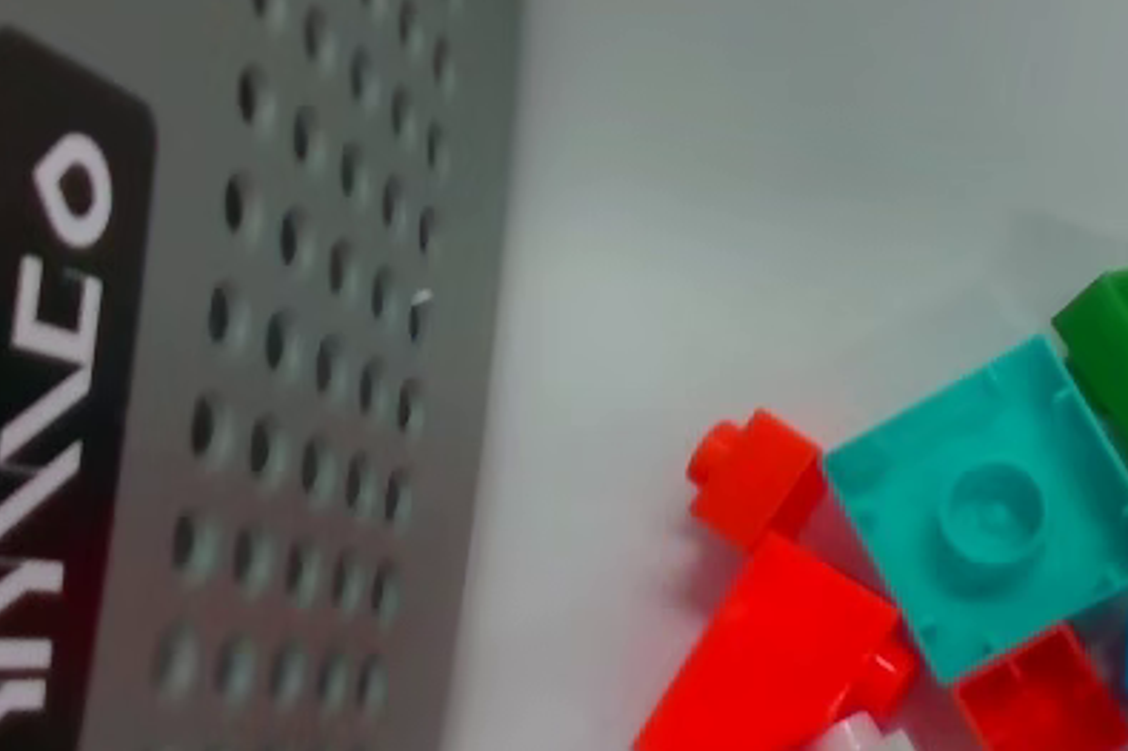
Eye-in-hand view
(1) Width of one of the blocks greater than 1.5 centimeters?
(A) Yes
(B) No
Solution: A
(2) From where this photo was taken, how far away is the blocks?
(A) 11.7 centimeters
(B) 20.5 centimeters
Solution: B
